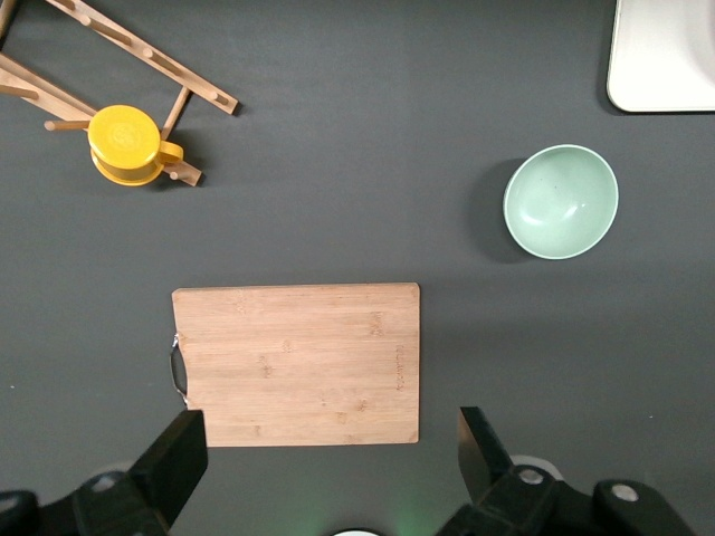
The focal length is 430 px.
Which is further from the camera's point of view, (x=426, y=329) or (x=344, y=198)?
(x=426, y=329)

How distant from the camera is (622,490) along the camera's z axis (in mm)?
96

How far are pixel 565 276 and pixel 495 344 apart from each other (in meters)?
0.131

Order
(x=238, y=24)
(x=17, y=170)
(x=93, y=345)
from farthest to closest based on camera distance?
(x=93, y=345)
(x=17, y=170)
(x=238, y=24)

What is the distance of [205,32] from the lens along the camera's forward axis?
512 mm

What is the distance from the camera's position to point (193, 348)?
59.2cm

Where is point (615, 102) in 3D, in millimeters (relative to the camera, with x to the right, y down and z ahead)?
(310, -208, 524)

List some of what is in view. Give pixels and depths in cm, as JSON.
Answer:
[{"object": "yellow cup", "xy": [127, 142], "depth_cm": 44.2}, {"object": "wooden rack", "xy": [199, 83], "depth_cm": 49.8}, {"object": "mint-green bowl", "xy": [560, 202], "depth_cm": 54.4}]

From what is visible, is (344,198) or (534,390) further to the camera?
(534,390)

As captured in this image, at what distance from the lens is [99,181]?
0.552 meters

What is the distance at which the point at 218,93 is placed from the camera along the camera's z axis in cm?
50.2

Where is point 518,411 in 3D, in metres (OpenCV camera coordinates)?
(0.229, 0.201, 0.623)

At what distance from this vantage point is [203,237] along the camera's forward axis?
0.568m

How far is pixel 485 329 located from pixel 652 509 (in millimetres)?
517

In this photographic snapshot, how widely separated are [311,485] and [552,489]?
62.6 cm

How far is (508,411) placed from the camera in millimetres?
623

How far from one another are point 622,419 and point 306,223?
535 mm

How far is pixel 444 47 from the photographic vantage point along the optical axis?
0.515 m
